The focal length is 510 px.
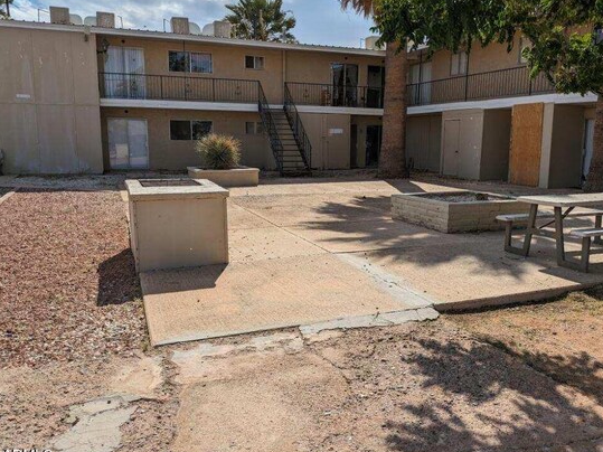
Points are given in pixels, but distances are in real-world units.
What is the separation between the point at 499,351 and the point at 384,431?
1.49 meters

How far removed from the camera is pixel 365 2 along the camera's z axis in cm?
1808

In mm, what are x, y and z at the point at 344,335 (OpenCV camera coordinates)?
(345, 879, 4165)

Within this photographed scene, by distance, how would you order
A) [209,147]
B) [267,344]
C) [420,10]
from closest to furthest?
[267,344] → [420,10] → [209,147]

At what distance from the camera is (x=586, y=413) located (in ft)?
10.1

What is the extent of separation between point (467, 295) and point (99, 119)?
17568 millimetres

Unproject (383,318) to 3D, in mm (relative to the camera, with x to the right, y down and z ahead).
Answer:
(716, 806, 4494)

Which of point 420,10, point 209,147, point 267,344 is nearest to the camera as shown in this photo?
point 267,344

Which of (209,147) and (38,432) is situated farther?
(209,147)

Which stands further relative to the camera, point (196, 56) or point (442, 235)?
point (196, 56)

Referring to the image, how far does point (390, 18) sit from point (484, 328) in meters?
3.49

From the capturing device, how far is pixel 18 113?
18.6 m

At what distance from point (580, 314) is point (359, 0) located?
53.0 feet

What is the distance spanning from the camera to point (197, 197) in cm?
593

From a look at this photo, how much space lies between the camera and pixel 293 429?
2920 mm

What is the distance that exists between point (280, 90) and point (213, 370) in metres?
20.1

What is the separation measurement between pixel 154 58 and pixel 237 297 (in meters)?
17.9

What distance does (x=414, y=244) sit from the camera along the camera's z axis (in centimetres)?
733

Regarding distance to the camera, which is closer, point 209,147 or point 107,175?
point 209,147

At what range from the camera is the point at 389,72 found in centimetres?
1857

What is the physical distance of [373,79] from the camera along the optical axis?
24327 millimetres

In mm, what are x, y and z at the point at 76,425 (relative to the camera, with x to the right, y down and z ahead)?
(-1250, 1111, 2943)

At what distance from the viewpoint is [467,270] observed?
19.5ft
